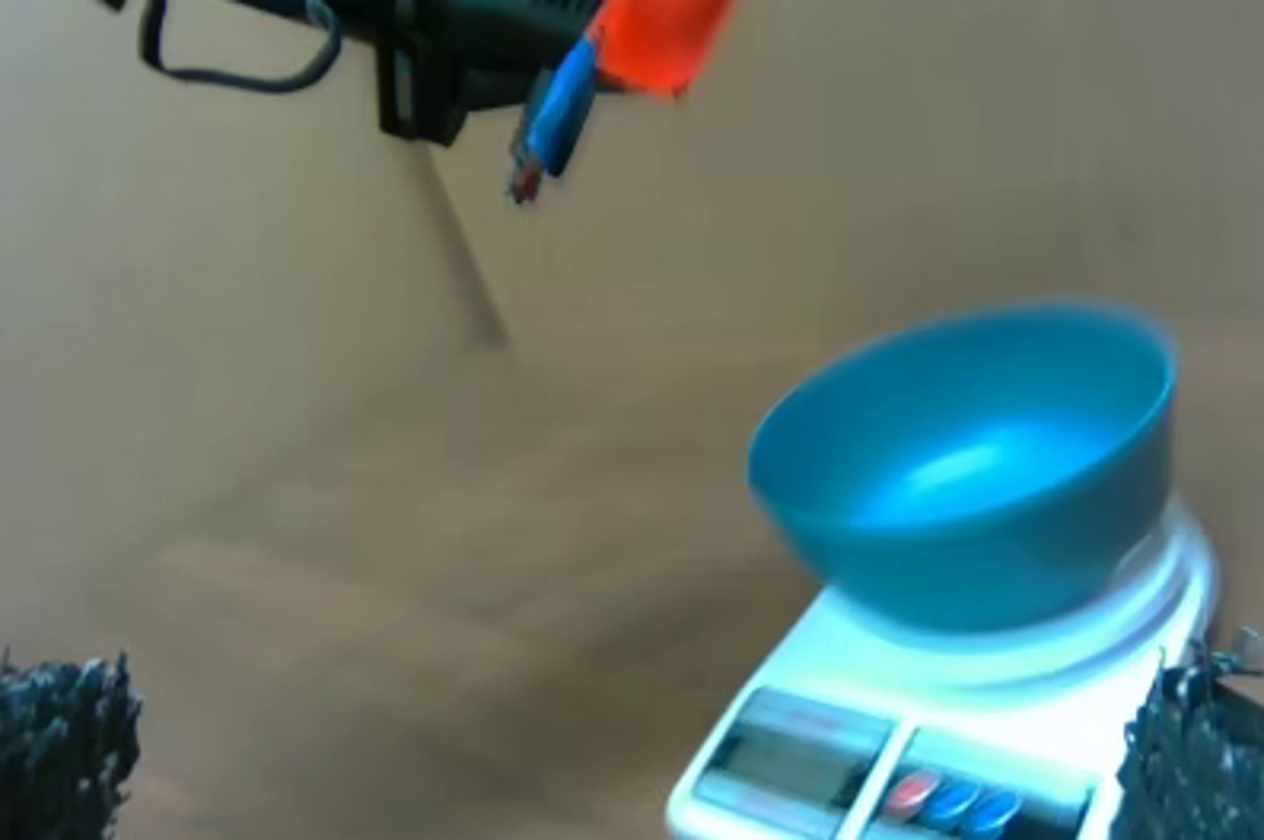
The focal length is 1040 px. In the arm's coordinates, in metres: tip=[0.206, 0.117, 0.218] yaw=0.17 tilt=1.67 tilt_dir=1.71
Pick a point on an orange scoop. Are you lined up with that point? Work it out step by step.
Orange scoop: pixel (663, 11)
Where the gripper would land if lowered straight down: below the picture
Offset right in the picture ≈ 0.025 m
Offset up in the picture ≈ 0.237 m
Picture right, in the arm's axes = (cos(yaw), sin(yaw)) = (cos(0.17), sin(0.17)) = (0.986, 0.169)
Picture up, in the arm's axes = (-sin(yaw), cos(yaw)) = (-0.169, 0.986)
Move = offset right × picture right + offset up × picture up = 0.025 × (0.986, 0.169) + 0.237 × (-0.169, 0.986) = (-0.015, 0.238) m
Target = tip + move = (0.206, 0.117) + (-0.015, 0.238) = (0.191, 0.355) m
Length of the move = √((-0.015)² + 0.238²) = 0.238 m
Lined up (within 0.02 m)? 0.238 ≥ 0.02, so no
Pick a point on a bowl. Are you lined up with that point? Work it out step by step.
Bowl: pixel (959, 456)
Where the gripper would land if lowered straight down: below the picture
Offset right in the picture ≈ 0.088 m
Offset up in the picture ≈ 0.350 m
Picture right, in the arm's axes = (cos(yaw), sin(yaw)) = (cos(0.17), sin(0.17)) = (0.986, 0.169)
Picture up, in the arm's axes = (-sin(yaw), cos(yaw)) = (-0.169, 0.986)
Move = offset right × picture right + offset up × picture up = 0.088 × (0.986, 0.169) + 0.350 × (-0.169, 0.986) = (0.028, 0.360) m
Target = tip + move = (0.206, 0.117) + (0.028, 0.360) = (0.234, 0.477) m
Length of the move = √(0.028² + 0.360²) = 0.361 m
Lined up (within 0.02 m)? 0.361 ≥ 0.02, so no
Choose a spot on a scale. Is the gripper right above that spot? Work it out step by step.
Scale: pixel (896, 777)
Where the gripper would land if lowered straight down: below the picture
Offset right in the picture ≈ 0.016 m
Offset up in the picture ≈ 0.207 m
Picture right, in the arm's axes = (cos(yaw), sin(yaw)) = (cos(0.17), sin(0.17)) = (0.986, 0.169)
Picture up, in the arm's axes = (-sin(yaw), cos(yaw)) = (-0.169, 0.986)
Move = offset right × picture right + offset up × picture up = 0.016 × (0.986, 0.169) + 0.207 × (-0.169, 0.986) = (-0.019, 0.207) m
Target = tip + move = (0.206, 0.117) + (-0.019, 0.207) = (0.187, 0.324) m
Length of the move = √((-0.019)² + 0.207²) = 0.208 m
Lined up (within 0.02 m)? 0.208 ≥ 0.02, so no
